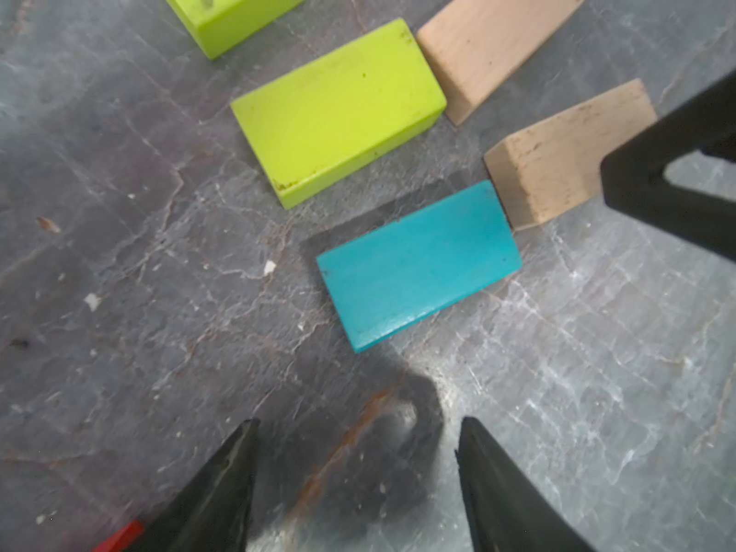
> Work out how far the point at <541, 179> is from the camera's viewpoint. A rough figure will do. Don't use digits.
One hundred five millimetres.
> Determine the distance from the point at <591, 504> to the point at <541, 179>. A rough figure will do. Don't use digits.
One hundred thirteen millimetres.
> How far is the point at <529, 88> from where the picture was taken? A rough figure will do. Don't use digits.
One hundred twenty-one millimetres.
